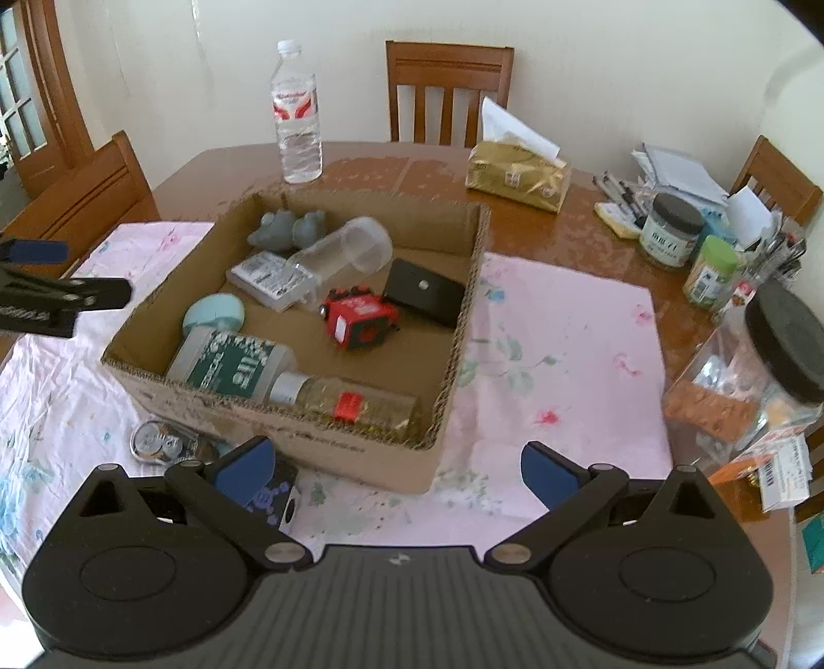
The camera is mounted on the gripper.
will need to grip the toy at (359,319), how wide is it
(Unit: meters)
Answer: 0.053
Checking: how far is the toy at (359,319) from my camera right now? (Unit: meters)
Answer: 0.267
At what distance from the camera does the cardboard box at (442,235) appear? (Unit: meters)
Answer: 0.364
